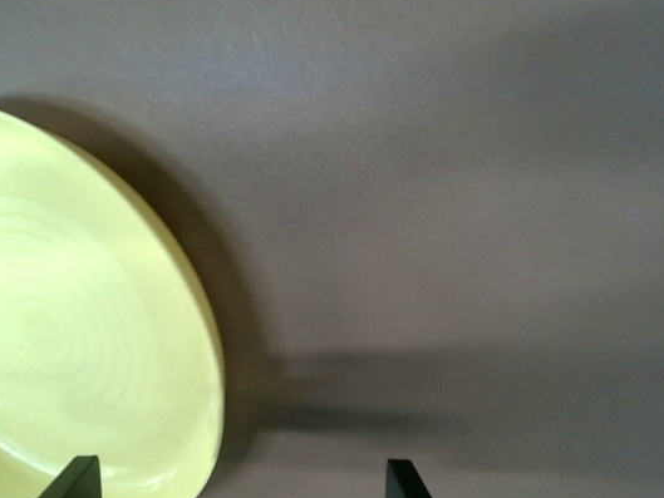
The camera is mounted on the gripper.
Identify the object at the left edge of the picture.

It is a light yellow-green plate, partly cut off by the edge of the picture.

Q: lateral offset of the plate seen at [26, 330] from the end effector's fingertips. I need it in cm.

Left by 9.1 cm.

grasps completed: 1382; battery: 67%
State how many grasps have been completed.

1382 grasps have been completed.

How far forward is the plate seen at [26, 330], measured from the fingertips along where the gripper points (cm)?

3.7 cm.

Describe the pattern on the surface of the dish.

It has faint concentric rings around its centre.

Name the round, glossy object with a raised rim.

A yellow-green plate

